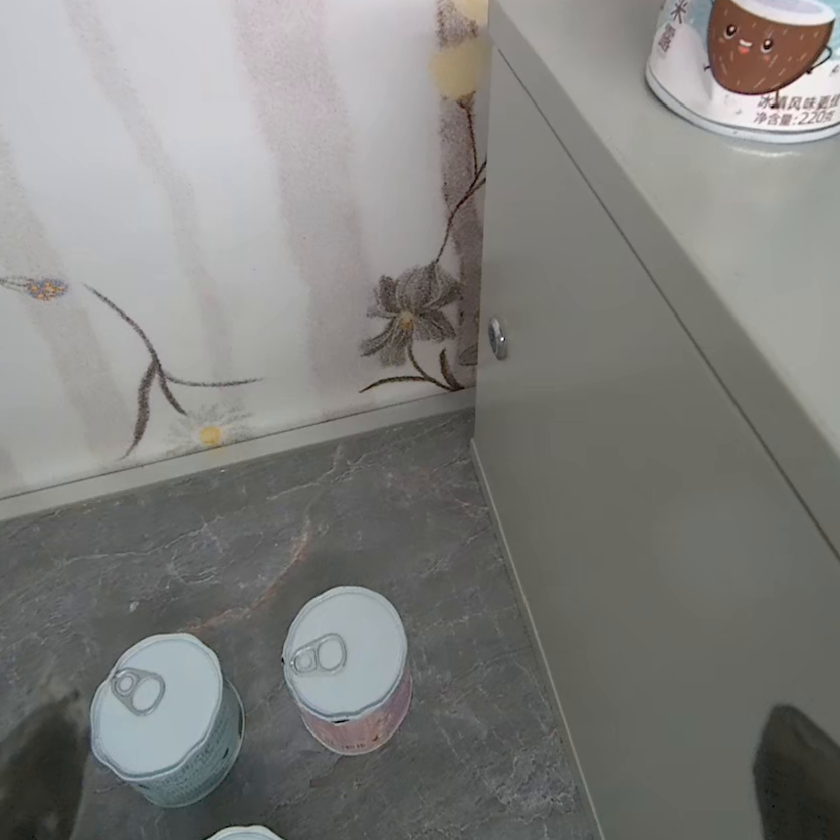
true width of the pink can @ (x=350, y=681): 72mm.
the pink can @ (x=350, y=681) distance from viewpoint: 395mm.
